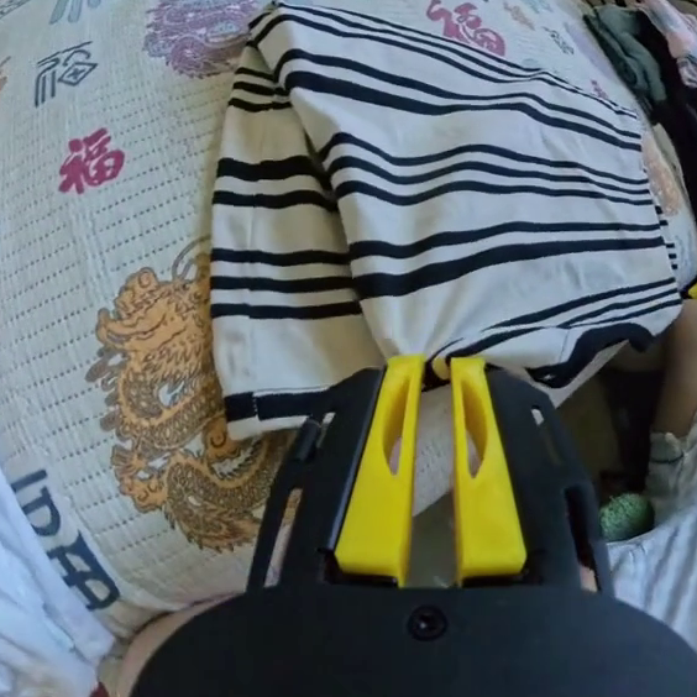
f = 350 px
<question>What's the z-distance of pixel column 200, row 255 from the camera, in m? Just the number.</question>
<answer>0.193</answer>
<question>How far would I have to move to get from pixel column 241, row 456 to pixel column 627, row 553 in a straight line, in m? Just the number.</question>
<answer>0.338</answer>
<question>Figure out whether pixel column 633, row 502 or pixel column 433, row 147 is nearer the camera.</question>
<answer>pixel column 433, row 147</answer>
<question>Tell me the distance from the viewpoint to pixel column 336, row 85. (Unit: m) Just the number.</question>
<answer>0.196</answer>
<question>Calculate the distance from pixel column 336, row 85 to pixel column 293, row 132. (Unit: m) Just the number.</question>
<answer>0.044</answer>
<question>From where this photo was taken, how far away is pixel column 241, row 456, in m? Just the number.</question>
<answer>0.185</answer>
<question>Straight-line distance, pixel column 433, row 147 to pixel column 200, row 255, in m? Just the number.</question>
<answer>0.172</answer>
